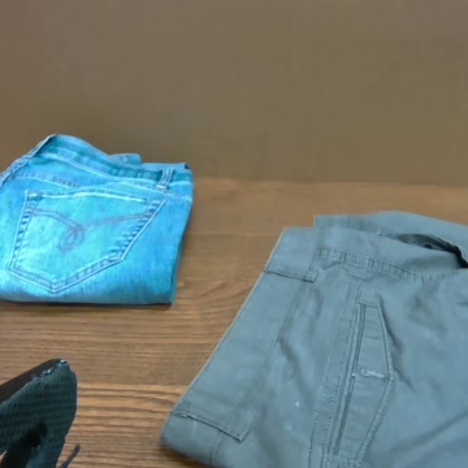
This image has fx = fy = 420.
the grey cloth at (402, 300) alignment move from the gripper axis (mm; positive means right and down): (111, 149)
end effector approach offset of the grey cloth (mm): 245
